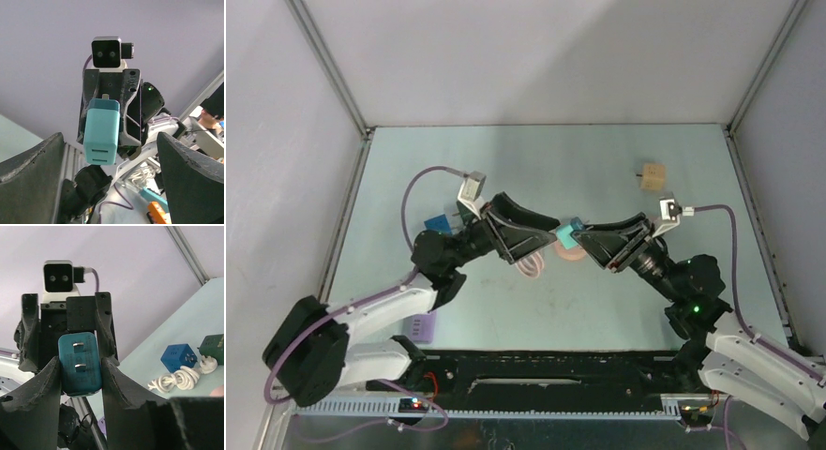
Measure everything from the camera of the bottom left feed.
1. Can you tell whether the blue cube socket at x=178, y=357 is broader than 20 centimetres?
no
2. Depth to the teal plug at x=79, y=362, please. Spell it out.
thirteen centimetres
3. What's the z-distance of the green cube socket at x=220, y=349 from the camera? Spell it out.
forty-four centimetres
